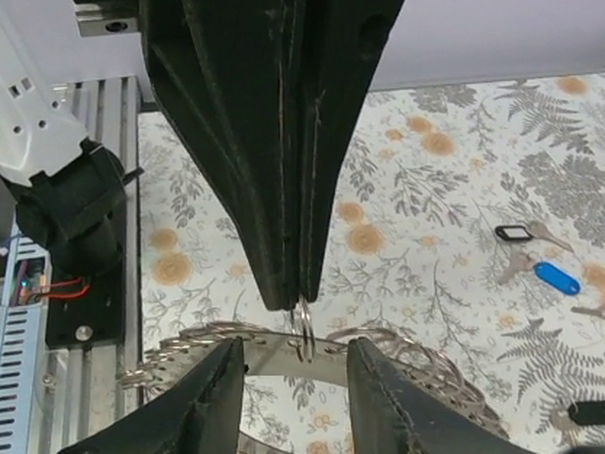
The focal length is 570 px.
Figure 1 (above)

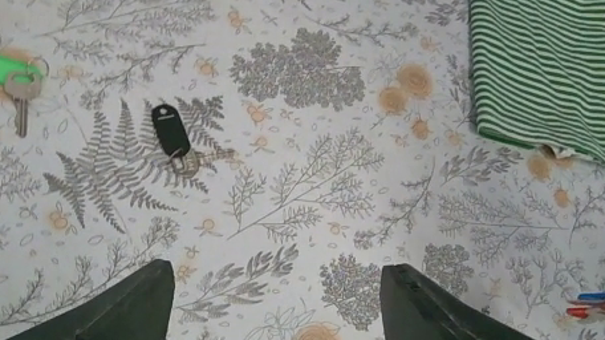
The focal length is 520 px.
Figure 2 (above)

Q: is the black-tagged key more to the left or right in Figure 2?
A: left
